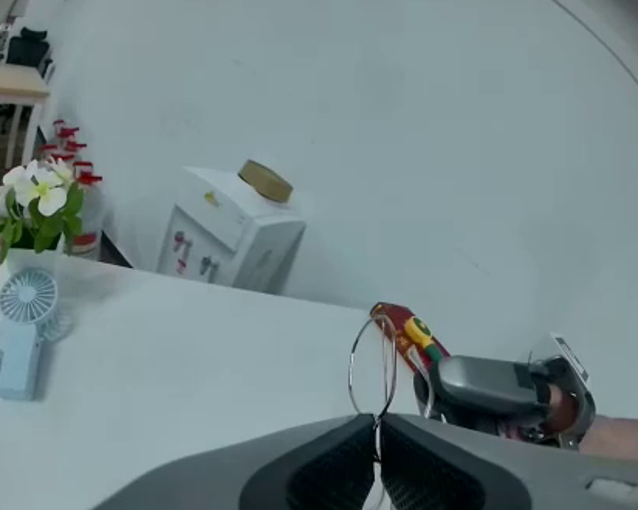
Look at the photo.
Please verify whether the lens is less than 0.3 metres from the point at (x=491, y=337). No.
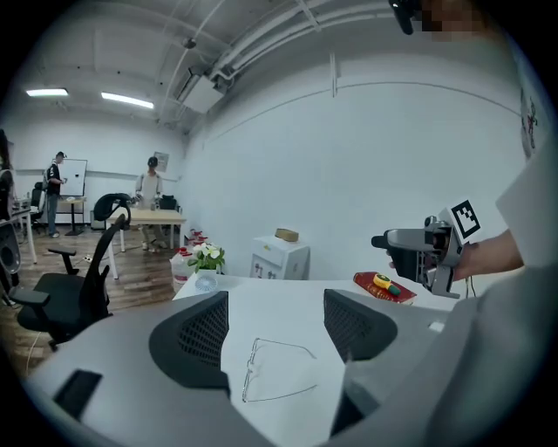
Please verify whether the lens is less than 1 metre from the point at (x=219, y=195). No.
